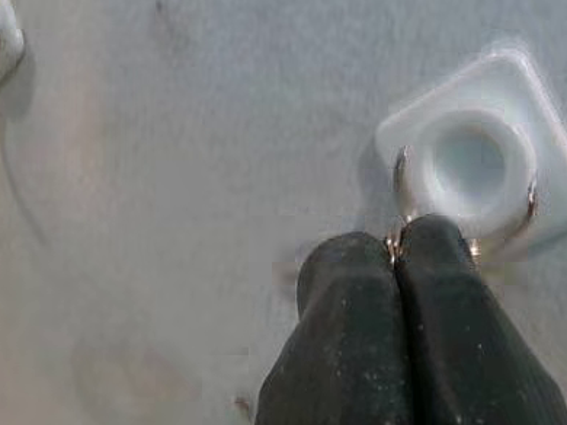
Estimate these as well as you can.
grip width for the square white plastic wall hook at (481, 140): 4 centimeters
the square white plastic wall hook at (481, 140) depth (from camera): 13 centimeters
